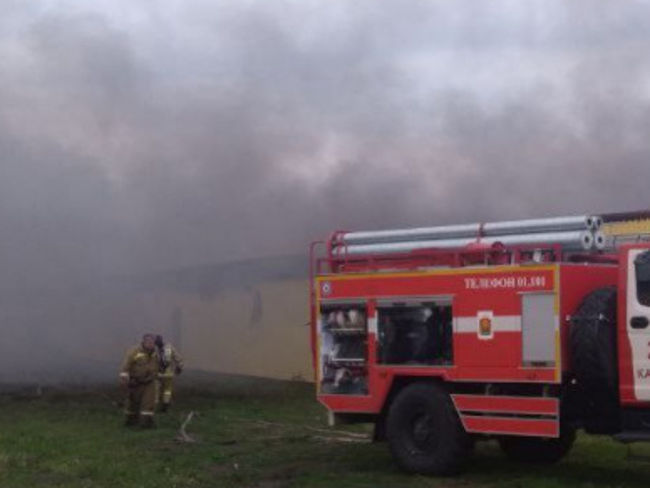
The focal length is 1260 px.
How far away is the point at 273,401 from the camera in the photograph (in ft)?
80.4

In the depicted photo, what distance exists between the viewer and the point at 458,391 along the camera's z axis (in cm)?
1369

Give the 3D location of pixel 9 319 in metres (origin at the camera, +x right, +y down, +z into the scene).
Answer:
(-10.47, 2.57, 44.53)

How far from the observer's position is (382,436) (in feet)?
47.9

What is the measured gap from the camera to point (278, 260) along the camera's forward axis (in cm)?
3317

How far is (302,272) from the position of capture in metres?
32.2

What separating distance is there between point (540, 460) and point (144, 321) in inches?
1134

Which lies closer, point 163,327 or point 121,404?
point 121,404

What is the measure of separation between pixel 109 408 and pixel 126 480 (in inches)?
354

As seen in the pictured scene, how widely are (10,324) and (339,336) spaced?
106 feet

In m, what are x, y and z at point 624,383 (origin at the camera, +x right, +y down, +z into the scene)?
(2.94, 1.37, 12.20)

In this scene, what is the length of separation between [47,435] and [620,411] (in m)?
9.07

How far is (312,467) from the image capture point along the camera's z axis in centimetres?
1493

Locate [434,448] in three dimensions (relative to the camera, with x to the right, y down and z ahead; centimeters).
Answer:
(119, 224, 1374)

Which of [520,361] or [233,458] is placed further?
[233,458]

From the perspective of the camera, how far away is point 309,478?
14108 mm

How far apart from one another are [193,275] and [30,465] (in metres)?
23.2

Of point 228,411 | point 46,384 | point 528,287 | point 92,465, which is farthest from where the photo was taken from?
point 46,384

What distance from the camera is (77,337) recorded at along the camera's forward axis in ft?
148

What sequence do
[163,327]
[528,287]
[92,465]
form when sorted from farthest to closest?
[163,327] > [92,465] > [528,287]

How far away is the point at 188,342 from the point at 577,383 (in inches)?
1112

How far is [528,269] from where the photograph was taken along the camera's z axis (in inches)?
505

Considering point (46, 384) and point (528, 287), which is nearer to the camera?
point (528, 287)
